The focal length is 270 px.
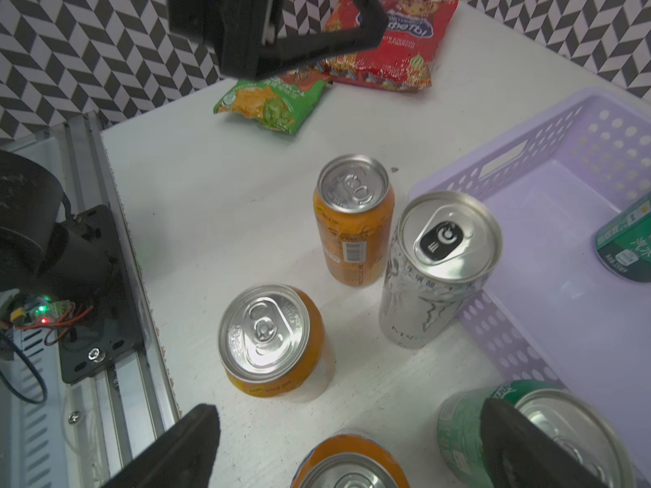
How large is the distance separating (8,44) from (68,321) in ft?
1.178

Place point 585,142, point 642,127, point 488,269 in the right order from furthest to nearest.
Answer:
point 585,142 > point 642,127 > point 488,269

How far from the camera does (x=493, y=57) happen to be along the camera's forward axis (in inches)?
18.15

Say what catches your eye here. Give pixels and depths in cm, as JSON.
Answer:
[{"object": "tall silver can", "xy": [429, 269], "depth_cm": 13.5}, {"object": "green snack bag", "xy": [272, 102], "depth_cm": 37.6}]

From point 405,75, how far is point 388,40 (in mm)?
64

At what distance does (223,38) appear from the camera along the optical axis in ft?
0.410

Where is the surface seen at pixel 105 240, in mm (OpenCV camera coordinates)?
(-253, -3, 323)

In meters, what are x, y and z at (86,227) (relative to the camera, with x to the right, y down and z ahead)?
(-0.280, -0.017, 0.329)

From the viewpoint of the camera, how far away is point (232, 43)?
0.408 feet

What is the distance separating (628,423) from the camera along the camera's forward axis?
21.0 centimetres

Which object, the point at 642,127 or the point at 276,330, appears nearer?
the point at 276,330

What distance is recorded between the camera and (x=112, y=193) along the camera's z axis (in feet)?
1.215

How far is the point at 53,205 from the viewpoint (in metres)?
0.243

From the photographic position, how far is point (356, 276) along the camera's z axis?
0.840 feet

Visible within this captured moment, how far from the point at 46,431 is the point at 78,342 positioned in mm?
70

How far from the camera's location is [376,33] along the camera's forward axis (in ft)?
0.495

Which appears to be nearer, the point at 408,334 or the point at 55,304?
the point at 408,334

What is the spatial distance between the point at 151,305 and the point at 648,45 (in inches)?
28.15
